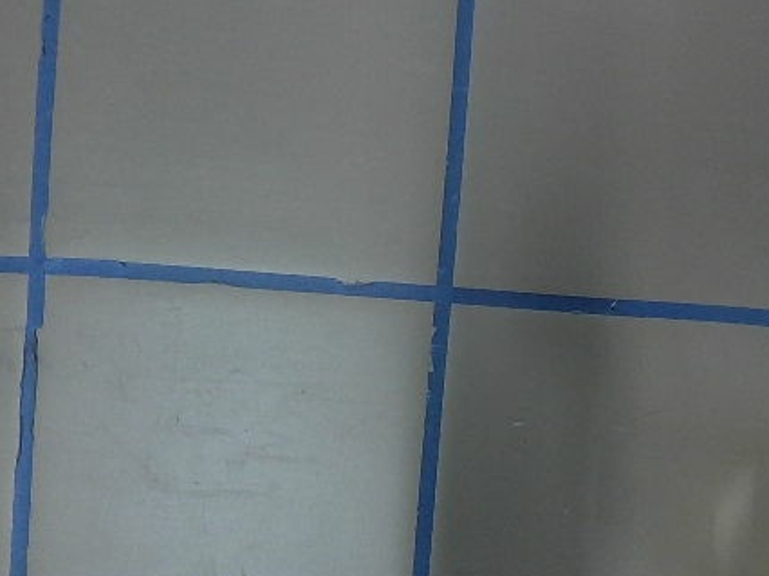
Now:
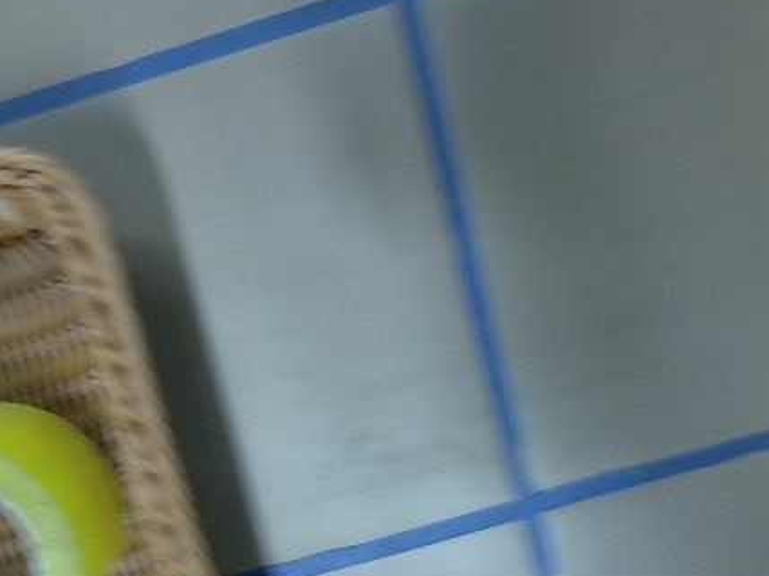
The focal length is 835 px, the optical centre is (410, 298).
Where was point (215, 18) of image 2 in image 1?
out of view
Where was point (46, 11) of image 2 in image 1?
out of view
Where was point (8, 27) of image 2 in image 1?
out of view
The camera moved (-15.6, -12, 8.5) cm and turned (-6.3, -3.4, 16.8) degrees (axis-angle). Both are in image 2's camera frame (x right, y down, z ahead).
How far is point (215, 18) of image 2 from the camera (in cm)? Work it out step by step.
In image 1: out of view, so can't triangulate
Depth ≈ 38.3 cm
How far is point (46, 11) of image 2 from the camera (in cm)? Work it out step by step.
In image 1: out of view, so can't triangulate
Depth ≈ 38.3 cm
